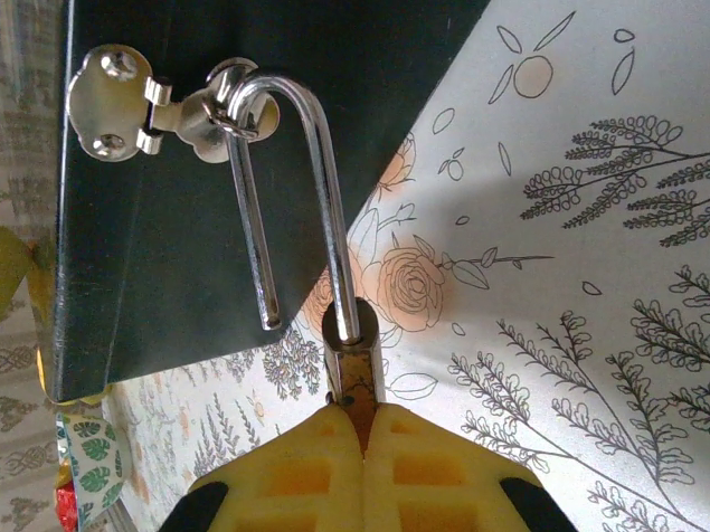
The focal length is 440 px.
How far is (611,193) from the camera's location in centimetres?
8.8

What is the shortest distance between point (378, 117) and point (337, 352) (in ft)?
0.209

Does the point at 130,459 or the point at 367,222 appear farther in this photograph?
the point at 130,459

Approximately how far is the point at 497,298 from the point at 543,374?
21mm

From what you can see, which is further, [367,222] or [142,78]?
[367,222]

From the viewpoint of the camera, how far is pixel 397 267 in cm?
13.6

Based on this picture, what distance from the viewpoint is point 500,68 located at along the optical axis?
10.3 centimetres

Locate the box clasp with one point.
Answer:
(164, 104)

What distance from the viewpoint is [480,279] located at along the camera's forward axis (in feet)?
0.373

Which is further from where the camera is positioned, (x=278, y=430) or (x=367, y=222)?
(x=278, y=430)

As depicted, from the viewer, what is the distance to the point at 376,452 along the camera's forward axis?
0.071 metres

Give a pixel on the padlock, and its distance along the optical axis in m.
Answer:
(355, 353), 0.089 m

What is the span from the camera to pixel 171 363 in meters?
0.163

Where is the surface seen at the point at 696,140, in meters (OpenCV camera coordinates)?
(0.061, -0.022, 0.076)

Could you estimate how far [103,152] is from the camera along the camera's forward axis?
80 mm

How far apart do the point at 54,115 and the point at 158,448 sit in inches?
14.48

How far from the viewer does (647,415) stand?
8.7cm

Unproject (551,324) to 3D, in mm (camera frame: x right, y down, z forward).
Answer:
(45, 14, 100)

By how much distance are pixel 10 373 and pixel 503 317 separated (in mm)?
685
